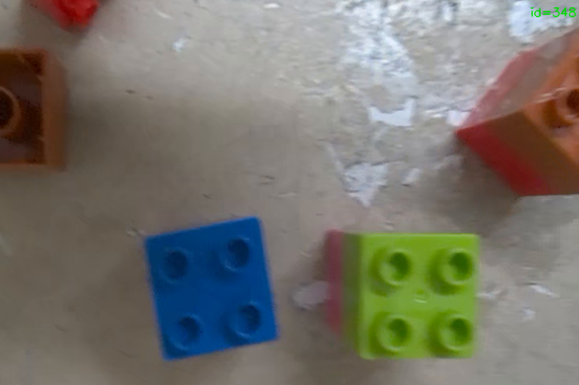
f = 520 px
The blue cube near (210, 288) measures 3.1 centimeters across.
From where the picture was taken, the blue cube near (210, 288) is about 13.8 centimeters away.
